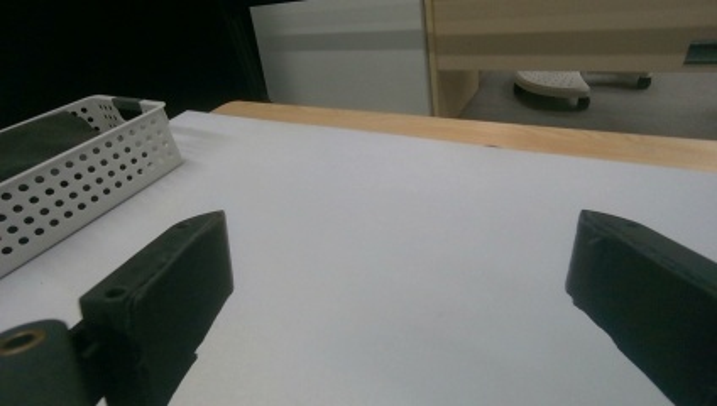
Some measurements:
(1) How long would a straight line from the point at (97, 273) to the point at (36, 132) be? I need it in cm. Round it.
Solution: 26
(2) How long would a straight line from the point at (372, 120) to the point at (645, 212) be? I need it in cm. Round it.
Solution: 36
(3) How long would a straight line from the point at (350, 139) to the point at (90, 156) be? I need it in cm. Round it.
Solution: 30
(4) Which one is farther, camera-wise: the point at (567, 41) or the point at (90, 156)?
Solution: point at (567, 41)
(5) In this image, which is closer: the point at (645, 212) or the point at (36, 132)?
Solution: point at (645, 212)
